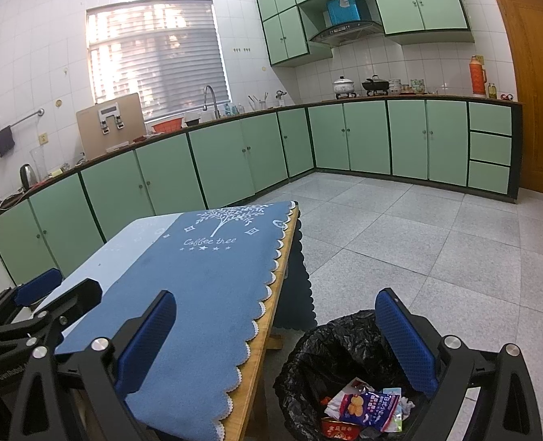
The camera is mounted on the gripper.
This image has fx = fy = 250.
Say whether the table seen at (262,348) sits closer to the lens than the black-lined trash bin seen at (315,353) does. (yes/no) Answer: Yes.
Ranking the point at (250,45) and the point at (182,384) by distance from the camera, which comes out farther? Answer: The point at (250,45).
Tell me which of the point at (127,279) and the point at (366,266) sits nearer to the lens. Answer: The point at (127,279).
Which one is more in the foreground, the point at (186,170) or the point at (86,218)? Answer: The point at (86,218).
What's the depth to the point at (399,245)? Answer: 1216 millimetres.
How far from the black-lined trash bin seen at (315,353) is the table seen at (262,348)? Answer: 247 millimetres.
If you stretched a string from the point at (186,170) straight to the point at (127,279), how long would it be? Answer: 1523 millimetres.
